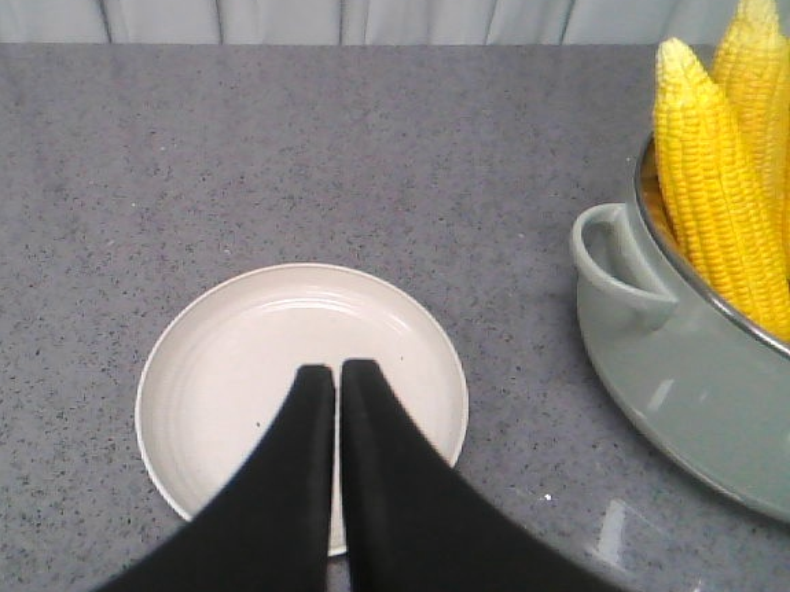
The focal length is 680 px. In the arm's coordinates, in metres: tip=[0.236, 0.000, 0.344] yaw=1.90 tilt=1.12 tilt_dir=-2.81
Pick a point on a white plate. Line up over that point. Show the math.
White plate: at (228, 349)
Spot straight below the gripper: (331, 532)
Gap right in the picture ≈ -0.064 m
Gap up in the picture ≈ 0.185 m
Picture right, in the arm's axes = (cos(yaw), sin(yaw)) = (cos(1.90), sin(1.90)) = (-0.323, 0.946)
Picture up, in the arm's axes = (-sin(yaw), cos(yaw)) = (-0.946, -0.323)
Move = gap right · picture right + gap up · picture up = -0.064 · (-0.323, 0.946) + 0.185 · (-0.946, -0.323) = (-0.154, -0.120) m
Target = tip + move = (0.236, 0.000) + (-0.154, -0.120) = (0.082, -0.120) m
Length of the move = √((-0.154)² + (-0.120)²) = 0.195 m
Lined up already (within 0.02 m)? 0.195 ≥ 0.02, so no
